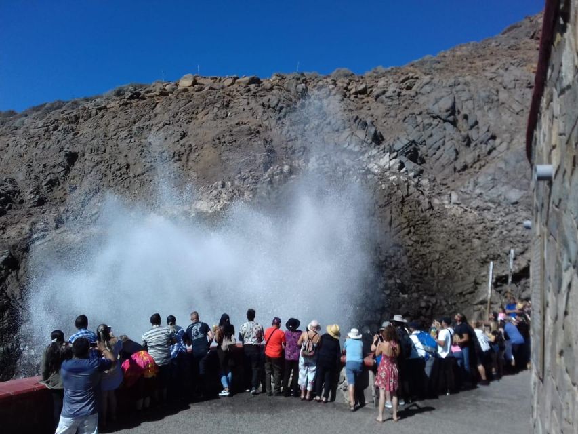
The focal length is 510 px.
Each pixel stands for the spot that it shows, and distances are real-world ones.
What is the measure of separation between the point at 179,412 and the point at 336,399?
2687 mm

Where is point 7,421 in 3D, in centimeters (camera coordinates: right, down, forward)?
(-352, 255, 639)

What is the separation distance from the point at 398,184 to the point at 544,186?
24.1 metres

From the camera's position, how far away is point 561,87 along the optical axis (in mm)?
3834

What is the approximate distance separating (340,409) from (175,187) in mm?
25334

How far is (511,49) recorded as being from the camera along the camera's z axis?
133ft

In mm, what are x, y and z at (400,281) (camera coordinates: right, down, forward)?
(5123, 2965, 23438)

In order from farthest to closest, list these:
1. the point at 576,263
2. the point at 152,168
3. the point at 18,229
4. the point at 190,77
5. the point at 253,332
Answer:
1. the point at 190,77
2. the point at 152,168
3. the point at 18,229
4. the point at 253,332
5. the point at 576,263

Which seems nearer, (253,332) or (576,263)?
(576,263)

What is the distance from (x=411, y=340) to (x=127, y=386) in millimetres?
4909

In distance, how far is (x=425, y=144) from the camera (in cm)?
3312

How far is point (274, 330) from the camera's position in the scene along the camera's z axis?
30.1ft

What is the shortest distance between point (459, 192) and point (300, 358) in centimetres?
2236

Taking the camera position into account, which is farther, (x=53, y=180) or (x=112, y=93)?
(x=112, y=93)

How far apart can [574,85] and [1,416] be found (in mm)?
7049

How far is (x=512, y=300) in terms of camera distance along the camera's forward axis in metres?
21.8

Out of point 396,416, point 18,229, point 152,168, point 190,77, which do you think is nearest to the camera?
point 396,416

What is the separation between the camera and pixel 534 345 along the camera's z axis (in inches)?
222

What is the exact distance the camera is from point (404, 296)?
22.7m

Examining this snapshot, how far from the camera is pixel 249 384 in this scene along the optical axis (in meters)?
9.74

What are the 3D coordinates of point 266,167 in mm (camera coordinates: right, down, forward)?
(-1345, -2955, 30766)

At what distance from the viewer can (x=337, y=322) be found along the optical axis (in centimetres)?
1877

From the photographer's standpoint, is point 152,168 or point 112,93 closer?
point 152,168
